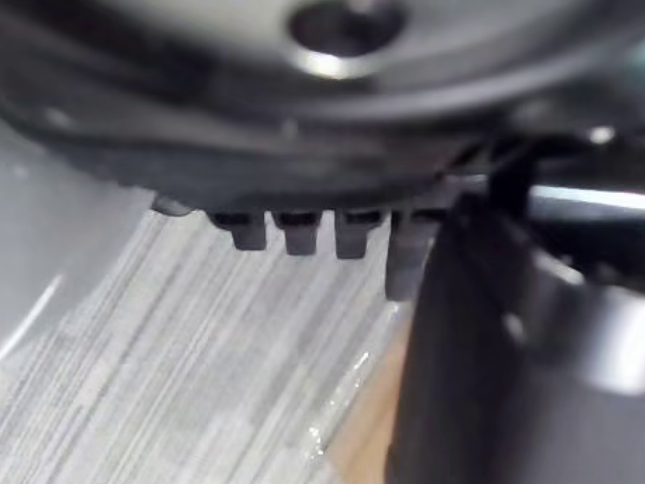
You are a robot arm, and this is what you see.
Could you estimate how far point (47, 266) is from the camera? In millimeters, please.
~95 mm
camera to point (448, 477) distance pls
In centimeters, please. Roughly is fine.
~6 cm
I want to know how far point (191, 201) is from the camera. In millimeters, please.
~83 mm
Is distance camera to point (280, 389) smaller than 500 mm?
nope
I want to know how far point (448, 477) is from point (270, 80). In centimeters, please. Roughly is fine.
~6 cm
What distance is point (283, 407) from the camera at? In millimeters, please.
~1027 mm
